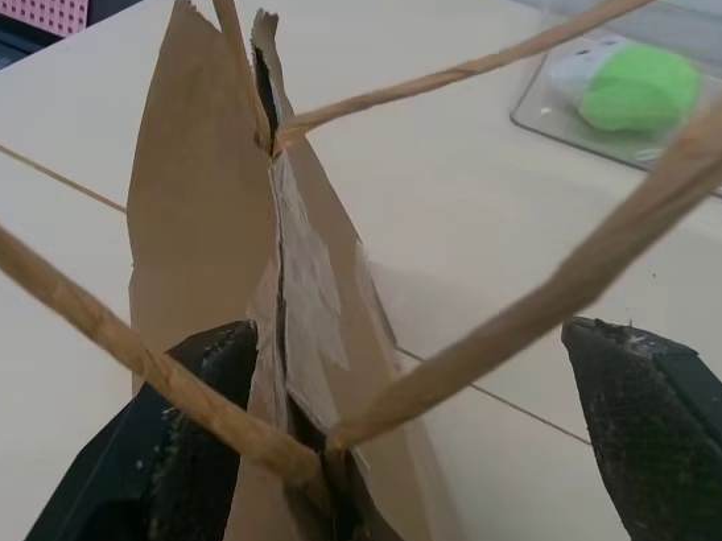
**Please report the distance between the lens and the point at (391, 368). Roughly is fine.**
9 inches from the camera.

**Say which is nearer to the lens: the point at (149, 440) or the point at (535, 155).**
The point at (149, 440) sits closer.

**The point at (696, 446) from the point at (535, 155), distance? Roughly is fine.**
They're about 12 inches apart.

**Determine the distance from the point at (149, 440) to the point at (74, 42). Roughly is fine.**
Close to 16 inches.

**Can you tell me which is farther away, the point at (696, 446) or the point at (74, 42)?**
The point at (74, 42), I'd say.

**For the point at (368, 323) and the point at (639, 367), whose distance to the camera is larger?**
The point at (368, 323), I'd say.

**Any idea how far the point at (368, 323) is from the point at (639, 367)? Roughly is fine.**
The distance is about 6 inches.

